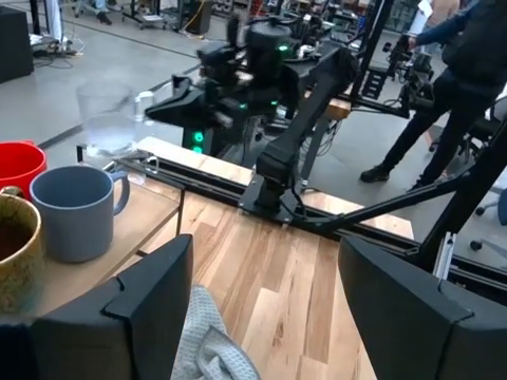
Prompt: Which gripper side, right or left, should face away from the grey-blue mug @ x=71, y=189 for a sideways push, as the camera sees it?
Response: right

Prompt: If a tool sits on the left side of the red mug @ x=0, y=165 in the camera's view and pushes it sideways, will the red mug @ x=0, y=165 move away from the gripper?
Response: no

Prompt: Which border of the image, right or left, is farther from the red mug @ x=0, y=165?
Response: right

